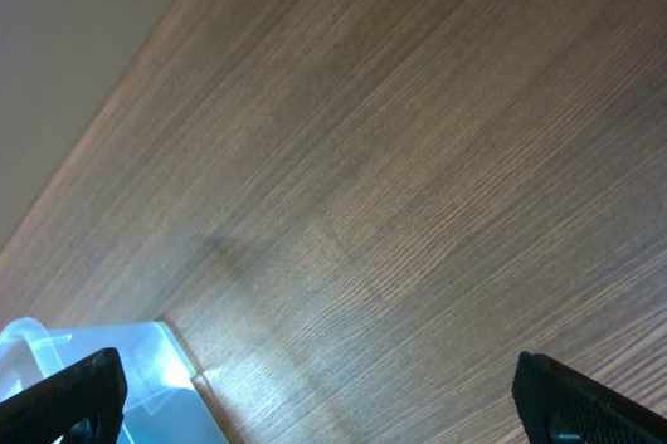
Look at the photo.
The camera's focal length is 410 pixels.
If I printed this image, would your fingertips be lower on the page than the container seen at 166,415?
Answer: No.
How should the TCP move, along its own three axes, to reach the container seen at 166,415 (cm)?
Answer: Left by 13.8 cm / down by 22.0 cm / forward by 16.8 cm.
